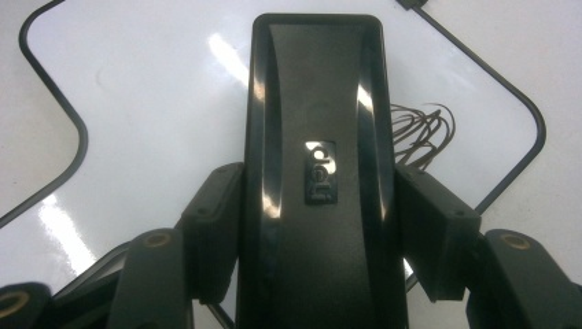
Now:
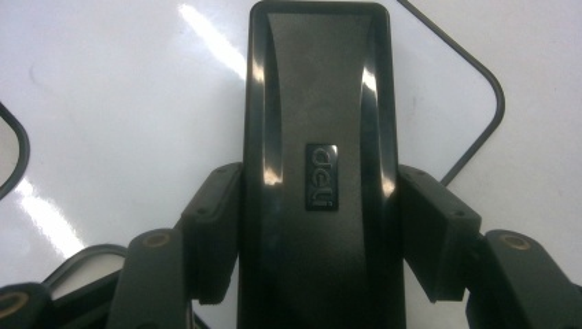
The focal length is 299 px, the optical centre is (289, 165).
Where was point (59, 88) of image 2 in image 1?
[120, 91]
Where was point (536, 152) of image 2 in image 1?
[579, 182]
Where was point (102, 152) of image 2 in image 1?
[152, 152]
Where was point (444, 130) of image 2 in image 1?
[483, 154]
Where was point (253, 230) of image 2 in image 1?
moved
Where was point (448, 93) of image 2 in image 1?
[487, 119]
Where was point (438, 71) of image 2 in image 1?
[478, 97]
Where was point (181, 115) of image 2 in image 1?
[229, 123]
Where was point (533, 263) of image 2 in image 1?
on the gripper
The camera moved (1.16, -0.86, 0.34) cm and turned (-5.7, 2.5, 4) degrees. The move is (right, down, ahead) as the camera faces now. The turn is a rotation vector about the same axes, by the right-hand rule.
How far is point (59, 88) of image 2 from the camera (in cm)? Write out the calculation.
In image 1: (120, 91)
Lens distortion: small
Without the rotation = (120, 91) rotated by (5.7, -2.5, -4) degrees = (91, 69)
Disparity in x = 91 - 59 = 32 px
Pixels from centre = 91 - 289 = -198 px
Depth = (focal length * move right - pixels from centre * move ahead) / disparity = (299 * 1.16 - (-198) * 0.34) / 32 = (346.84 - (-67.32)) / 32 = 414.16 / 32 = 12.9 cm
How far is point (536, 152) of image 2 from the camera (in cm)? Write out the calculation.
In image 1: (579, 182)
Lens distortion: small
Without the rotation = (579, 182) rotated by (5.7, -2.5, -4) degrees = (555, 133)
Disparity in x = 555 - 536 = 19 px
Pixels from centre = 555 - 289 = 266 px
Depth = (focal length * move right - pixels from centre * move ahead) / disparity = (299 * 1.16 - 266 * 0.34) / 19 = (346.84 - 90.44) / 19 = 256.4 / 19 = 13.5 cm
